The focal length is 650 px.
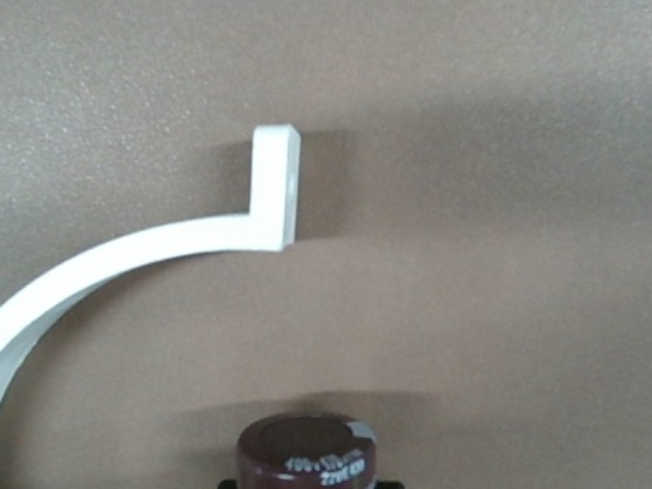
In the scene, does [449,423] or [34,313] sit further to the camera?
[449,423]

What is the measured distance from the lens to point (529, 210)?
155 millimetres

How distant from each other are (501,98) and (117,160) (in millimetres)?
91

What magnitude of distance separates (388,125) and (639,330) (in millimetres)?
81

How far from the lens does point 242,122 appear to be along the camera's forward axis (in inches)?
6.05

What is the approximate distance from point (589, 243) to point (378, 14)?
7.4cm

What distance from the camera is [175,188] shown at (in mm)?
156

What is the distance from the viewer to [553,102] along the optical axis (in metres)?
0.15

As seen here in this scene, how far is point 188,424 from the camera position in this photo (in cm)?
16.4

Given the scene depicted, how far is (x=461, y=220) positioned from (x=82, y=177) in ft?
0.30

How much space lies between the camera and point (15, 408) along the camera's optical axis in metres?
0.16

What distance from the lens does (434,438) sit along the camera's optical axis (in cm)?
16.3

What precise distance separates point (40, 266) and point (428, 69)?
104 mm

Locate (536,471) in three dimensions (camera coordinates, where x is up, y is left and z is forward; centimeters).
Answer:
(-6.0, -5.6, 16.4)

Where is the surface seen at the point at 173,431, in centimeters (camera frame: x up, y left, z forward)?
(-4.8, 3.9, 16.4)

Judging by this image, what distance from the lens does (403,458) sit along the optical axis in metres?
0.16

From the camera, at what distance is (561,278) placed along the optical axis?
0.515 feet

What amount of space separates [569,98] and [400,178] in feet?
0.14

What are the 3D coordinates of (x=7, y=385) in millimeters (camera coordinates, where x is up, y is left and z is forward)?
(-35, 79, 160)
